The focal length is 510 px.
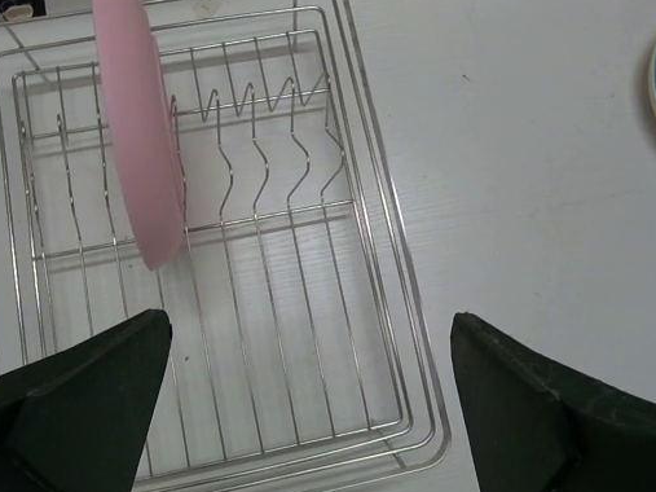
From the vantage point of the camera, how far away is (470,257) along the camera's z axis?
473mm

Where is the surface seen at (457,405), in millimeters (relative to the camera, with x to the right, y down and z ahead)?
(115, 142, 444)

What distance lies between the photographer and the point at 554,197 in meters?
0.490

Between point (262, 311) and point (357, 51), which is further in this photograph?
point (357, 51)

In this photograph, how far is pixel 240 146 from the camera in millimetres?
480

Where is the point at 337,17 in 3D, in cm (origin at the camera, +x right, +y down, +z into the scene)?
(0.9, -22.7, 51.4)

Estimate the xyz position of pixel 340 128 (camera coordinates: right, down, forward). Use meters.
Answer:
(0.012, -0.111, 0.490)

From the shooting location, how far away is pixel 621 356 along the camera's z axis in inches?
18.19

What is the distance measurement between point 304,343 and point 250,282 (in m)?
0.073

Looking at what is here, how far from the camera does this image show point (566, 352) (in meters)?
0.460

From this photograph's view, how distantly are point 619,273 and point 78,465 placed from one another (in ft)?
1.647

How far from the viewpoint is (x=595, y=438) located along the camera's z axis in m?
0.067

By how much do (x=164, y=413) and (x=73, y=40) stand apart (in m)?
0.360

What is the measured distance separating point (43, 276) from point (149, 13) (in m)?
0.272

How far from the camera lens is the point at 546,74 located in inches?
20.35

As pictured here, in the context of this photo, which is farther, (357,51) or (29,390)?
(357,51)

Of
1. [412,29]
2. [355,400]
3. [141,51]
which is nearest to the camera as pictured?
[141,51]

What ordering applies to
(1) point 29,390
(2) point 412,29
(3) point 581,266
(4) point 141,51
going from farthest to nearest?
(2) point 412,29 → (3) point 581,266 → (4) point 141,51 → (1) point 29,390

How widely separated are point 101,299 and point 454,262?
32.0cm

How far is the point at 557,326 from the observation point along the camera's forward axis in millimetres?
464

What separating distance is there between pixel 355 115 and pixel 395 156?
0.055 meters

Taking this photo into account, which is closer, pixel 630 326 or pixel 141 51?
pixel 141 51

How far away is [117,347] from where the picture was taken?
0.376 ft
